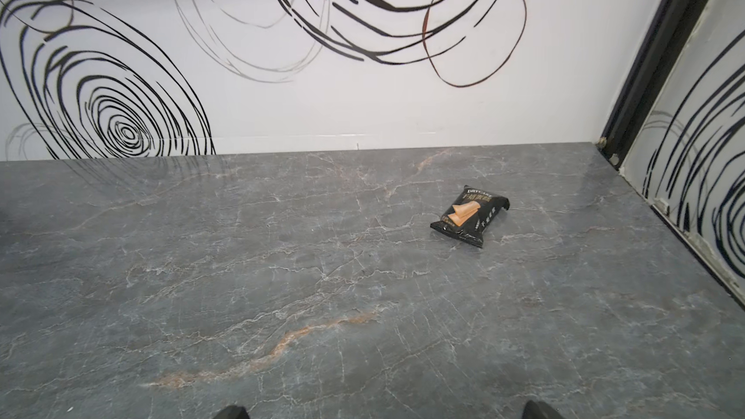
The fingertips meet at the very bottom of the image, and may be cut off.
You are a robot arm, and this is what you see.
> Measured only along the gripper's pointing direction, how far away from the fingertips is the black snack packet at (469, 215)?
20.4 cm
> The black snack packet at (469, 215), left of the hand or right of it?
Right
